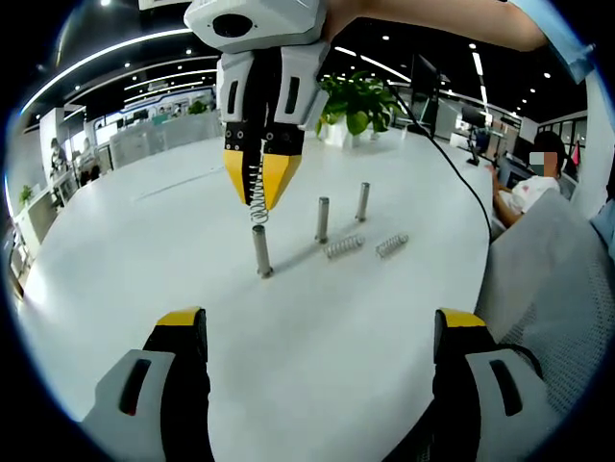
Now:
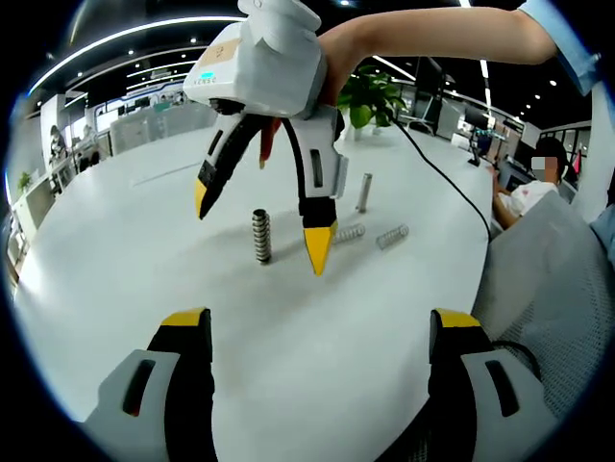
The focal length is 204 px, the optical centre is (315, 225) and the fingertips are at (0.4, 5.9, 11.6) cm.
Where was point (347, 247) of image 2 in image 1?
[348, 257]
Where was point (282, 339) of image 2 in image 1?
[285, 347]
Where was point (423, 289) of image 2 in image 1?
[424, 293]
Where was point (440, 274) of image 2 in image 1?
[441, 279]
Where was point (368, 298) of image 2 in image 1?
[370, 307]
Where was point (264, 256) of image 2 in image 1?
[265, 269]
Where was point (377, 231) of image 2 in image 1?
[376, 240]
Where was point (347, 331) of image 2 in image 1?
[350, 339]
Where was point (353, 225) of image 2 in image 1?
[352, 235]
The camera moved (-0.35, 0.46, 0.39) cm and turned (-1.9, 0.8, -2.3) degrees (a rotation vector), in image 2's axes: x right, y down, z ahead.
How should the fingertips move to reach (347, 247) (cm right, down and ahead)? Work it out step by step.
In image 1: (348, 257)
Lens distortion: small
Corrected for the turn = (348, 257) rotated by (1.9, -0.8, 2.3) degrees = (344, 251)
Parallax in y = 251 - 247 = 4 px, too small to triangulate
Estimated depth ≈ 22.8 cm
Right of the camera = (x - centre x) * depth / focal length = (347 - 315) * 22.8 / 204 = 3.6 cm
Down from the camera = (y - centre y) * depth / focal length = (247 - 225) * 22.8 / 204 = 2.5 cm
Offset = (right, down, depth) - fingertips = (3.6, 2.5, 22.8) - (0.4, 5.9, 11.6) = (3.2, -3.4, 11.2) cm
If I closed now, would that point be between the fingertips? no
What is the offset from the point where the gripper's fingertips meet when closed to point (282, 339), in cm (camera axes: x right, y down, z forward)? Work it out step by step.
In image 1: (285, 347)
Lens distortion: too large to triangulate
Estimated depth ≈ 13.6 cm
Right of the camera ≈ -2.6 cm
Down from the camera ≈ 8.7 cm
Offset = (right, down, depth) - fingertips = (-2.6, 8.7, 13.6) - (0.4, 5.9, 11.6) = (-3.0, 2.8, 2.0) cm
If I closed now, would that point be between the fingertips? no
